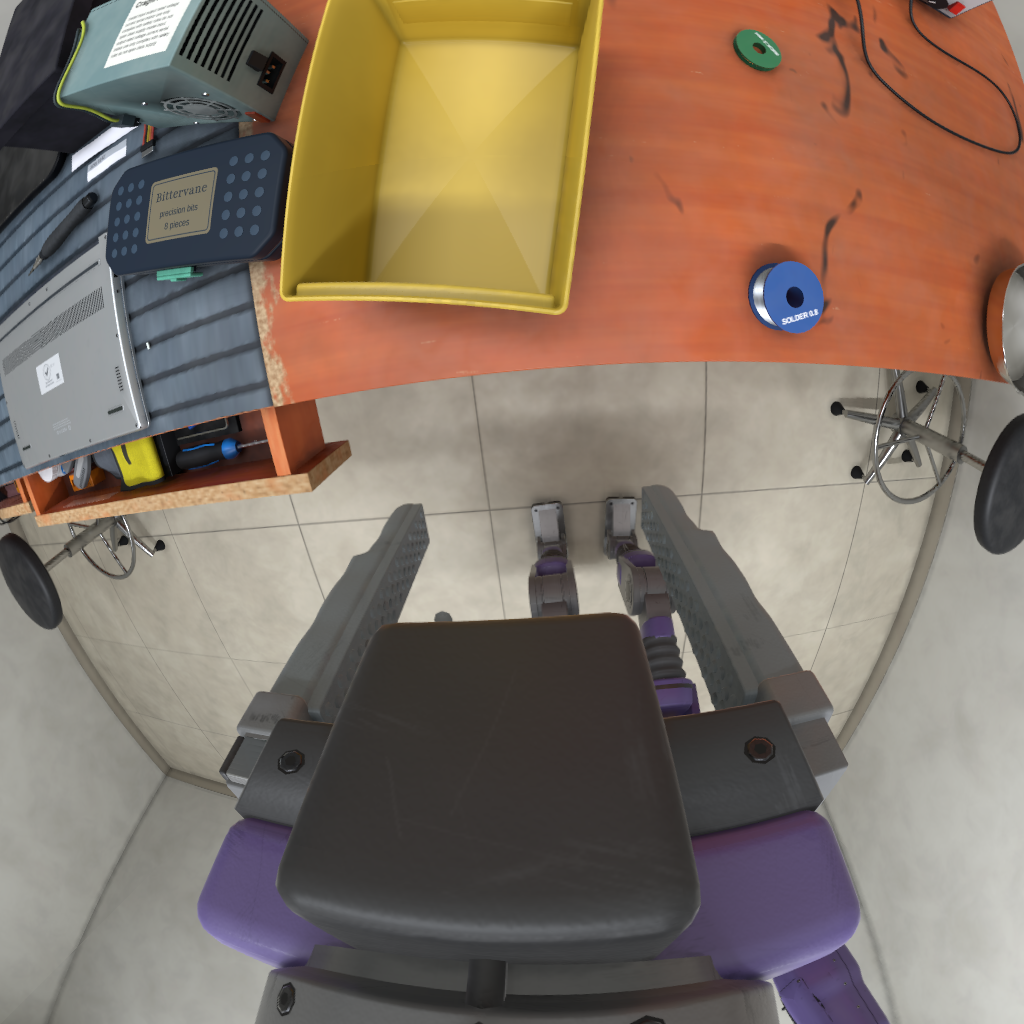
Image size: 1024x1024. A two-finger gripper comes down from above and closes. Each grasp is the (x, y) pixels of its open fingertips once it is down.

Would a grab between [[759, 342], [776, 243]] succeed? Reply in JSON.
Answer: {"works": true}

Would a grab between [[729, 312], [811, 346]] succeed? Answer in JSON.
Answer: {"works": false, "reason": "slips"}

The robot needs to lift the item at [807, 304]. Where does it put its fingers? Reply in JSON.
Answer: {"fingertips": [[776, 250], [783, 342]]}

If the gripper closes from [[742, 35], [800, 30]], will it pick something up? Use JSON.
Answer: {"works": false, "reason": "finger_hits_object"}

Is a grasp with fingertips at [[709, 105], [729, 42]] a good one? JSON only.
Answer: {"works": false, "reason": "finger_hits_object"}

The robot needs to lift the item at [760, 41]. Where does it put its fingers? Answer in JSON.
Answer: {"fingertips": [[725, 28], [786, 77]]}

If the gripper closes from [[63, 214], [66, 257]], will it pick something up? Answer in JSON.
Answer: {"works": true}

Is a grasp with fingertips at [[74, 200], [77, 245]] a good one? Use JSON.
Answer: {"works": true}

